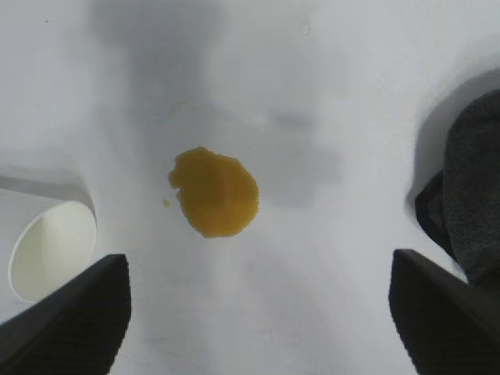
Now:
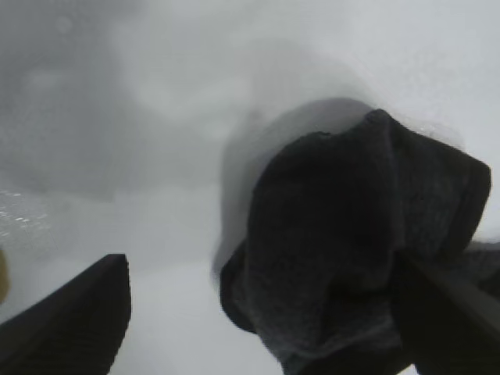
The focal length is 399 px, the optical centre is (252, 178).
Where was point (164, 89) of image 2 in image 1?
[370, 68]
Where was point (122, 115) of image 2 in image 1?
[338, 88]
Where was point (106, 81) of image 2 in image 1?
[328, 65]
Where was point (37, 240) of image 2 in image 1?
[275, 177]
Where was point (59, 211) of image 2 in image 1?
[291, 157]
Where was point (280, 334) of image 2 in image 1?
[473, 234]
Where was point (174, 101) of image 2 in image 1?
[378, 76]
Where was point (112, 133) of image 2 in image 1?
[330, 101]
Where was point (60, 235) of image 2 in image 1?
[290, 174]
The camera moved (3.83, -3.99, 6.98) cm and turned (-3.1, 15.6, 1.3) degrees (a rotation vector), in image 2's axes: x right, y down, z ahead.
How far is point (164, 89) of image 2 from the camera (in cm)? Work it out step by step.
Same point in image 1: (370, 68)
Lens distortion: small
Without the rotation = (370, 68) rotated by (3.1, -15.6, -1.3) degrees = (256, 48)
Parallax in x = 256 - 164 = 92 px
Pixels from centre = 256 - 252 = 4 px
Depth = (focal length * move right - pixels from centre * move ahead) / parallax = (399 * 3.83 - 4 * 6.98) / 92 = (1528.17 - 27.92) / 92 = 1500.25 / 92 = 16.3 cm
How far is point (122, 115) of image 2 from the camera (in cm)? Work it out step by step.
Same point in image 1: (338, 88)
Lens distortion: small
Without the rotation = (338, 88) rotated by (3.1, -15.6, -1.3) degrees = (226, 66)
Parallax in x = 226 - 122 = 104 px
Pixels from centre = 226 - 252 = -26 px
Depth = (focal length * move right - pixels from centre * move ahead) / parallax = (399 * 3.83 - (-26) * 6.98) / 104 = (1528.17 - (-181.48)) / 104 = 1709.65 / 104 = 16.4 cm
